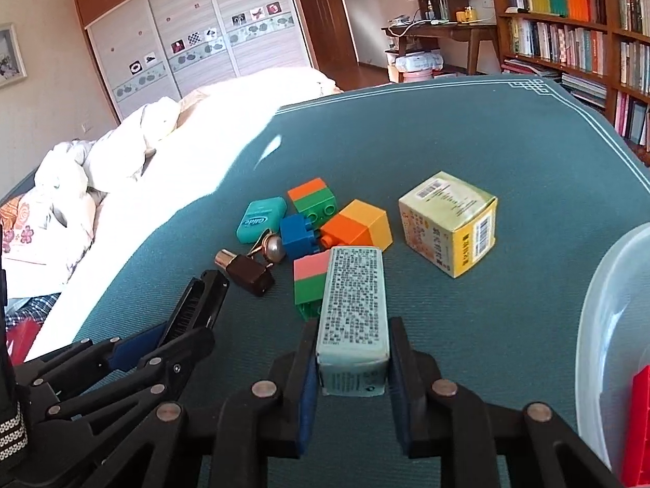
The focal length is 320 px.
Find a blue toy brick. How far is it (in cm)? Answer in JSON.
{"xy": [296, 230], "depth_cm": 22.8}
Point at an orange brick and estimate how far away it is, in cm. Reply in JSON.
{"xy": [313, 185], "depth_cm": 26.5}
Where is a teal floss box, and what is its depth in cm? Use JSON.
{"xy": [264, 213], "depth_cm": 27.9}
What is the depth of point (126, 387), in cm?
10.0
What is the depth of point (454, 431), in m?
0.060
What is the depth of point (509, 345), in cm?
15.7
